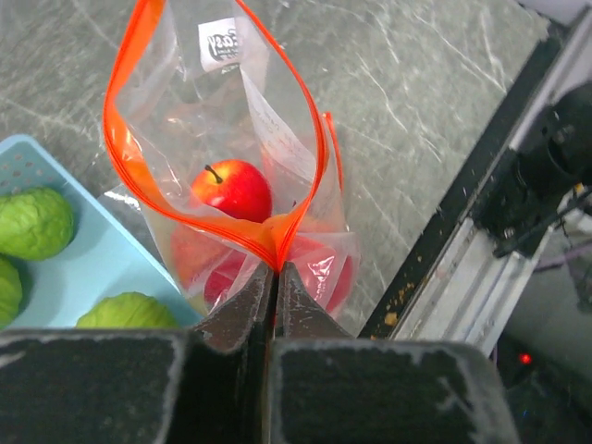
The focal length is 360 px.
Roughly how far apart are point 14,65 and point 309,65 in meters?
0.38

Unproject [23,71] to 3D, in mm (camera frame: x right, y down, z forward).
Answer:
(-349, -196, 460)

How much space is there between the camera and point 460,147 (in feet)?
1.44

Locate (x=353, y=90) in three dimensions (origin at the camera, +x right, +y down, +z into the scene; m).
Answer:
(0.075, -0.171, 0.461)

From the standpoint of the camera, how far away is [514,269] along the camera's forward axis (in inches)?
15.51

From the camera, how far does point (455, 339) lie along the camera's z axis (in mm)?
372

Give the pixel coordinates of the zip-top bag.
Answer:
(223, 121)

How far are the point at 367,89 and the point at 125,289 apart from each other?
0.37m

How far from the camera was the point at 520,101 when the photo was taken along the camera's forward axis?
18.34 inches

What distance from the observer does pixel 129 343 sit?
3.5cm

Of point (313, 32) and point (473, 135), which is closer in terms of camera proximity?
point (473, 135)

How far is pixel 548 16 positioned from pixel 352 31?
0.30 metres

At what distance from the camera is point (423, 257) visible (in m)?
0.41

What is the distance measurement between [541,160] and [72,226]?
493 mm

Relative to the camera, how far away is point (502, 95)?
46.4cm

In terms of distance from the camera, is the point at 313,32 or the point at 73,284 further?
the point at 313,32

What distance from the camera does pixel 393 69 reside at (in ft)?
1.55

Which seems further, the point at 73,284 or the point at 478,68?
the point at 478,68
